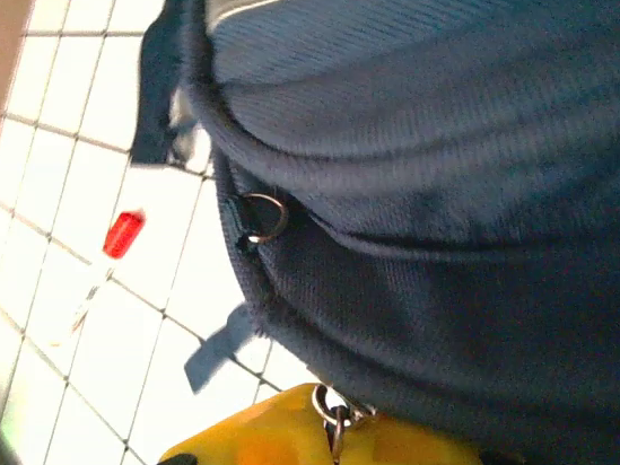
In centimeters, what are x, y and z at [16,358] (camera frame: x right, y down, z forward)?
(-29.1, 12.5, 44.4)

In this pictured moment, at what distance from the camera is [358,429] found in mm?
70

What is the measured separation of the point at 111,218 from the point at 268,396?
21.4 cm

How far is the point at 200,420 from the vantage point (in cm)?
27.9

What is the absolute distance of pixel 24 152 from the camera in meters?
0.503

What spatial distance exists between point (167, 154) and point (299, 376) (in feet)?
0.641

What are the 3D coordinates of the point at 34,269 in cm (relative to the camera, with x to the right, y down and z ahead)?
(-27.2, 3.6, 44.6)

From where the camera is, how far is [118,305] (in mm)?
350

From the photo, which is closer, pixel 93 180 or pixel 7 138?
pixel 93 180

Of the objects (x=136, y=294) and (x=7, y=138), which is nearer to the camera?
(x=136, y=294)

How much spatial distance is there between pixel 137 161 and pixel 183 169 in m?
0.058

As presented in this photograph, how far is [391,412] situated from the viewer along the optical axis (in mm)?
74

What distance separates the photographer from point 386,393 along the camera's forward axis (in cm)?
7.6

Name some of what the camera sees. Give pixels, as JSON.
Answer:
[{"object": "small metal D-ring", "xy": [262, 217]}]

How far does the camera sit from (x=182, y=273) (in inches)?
12.13

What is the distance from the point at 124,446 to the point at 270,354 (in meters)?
0.156

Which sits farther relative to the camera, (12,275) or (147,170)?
(12,275)

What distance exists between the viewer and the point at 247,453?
0.071 meters
